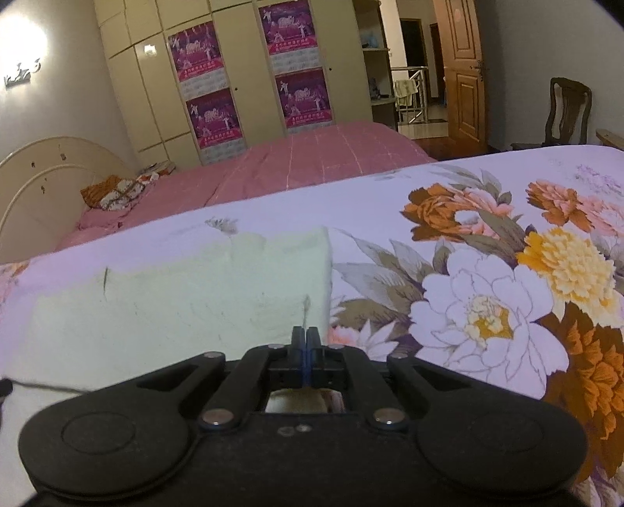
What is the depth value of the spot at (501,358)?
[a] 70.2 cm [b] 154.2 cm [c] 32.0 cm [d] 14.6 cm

[d]

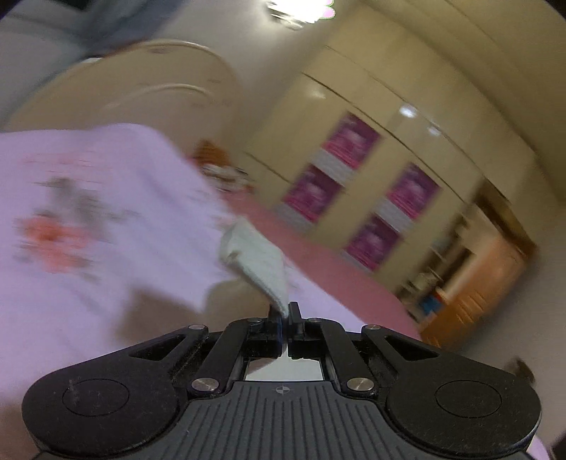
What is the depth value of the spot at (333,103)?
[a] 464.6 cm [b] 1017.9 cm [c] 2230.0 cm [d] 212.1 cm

[d]

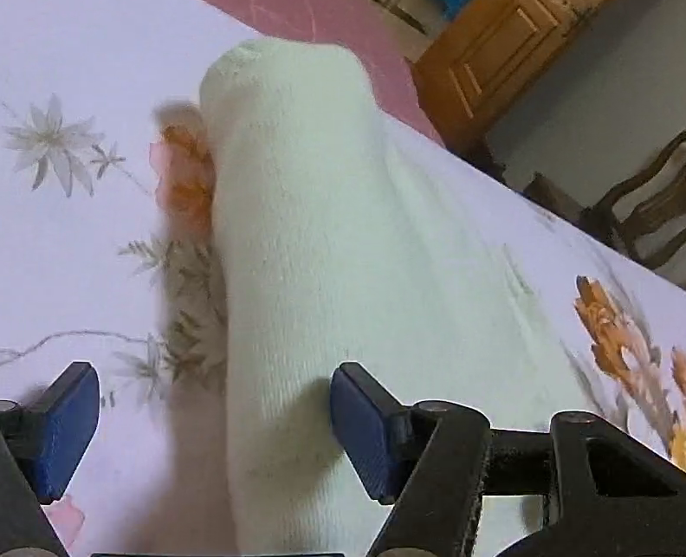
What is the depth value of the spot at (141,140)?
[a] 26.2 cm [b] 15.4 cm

[a]

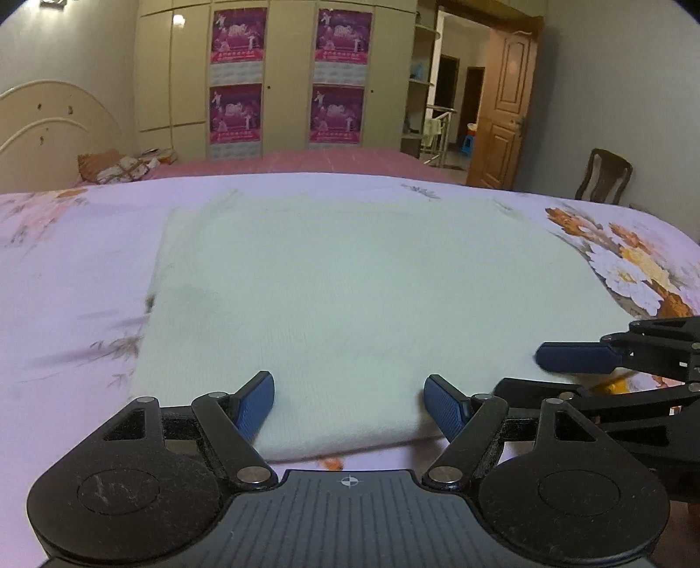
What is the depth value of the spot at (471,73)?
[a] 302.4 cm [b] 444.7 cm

[b]

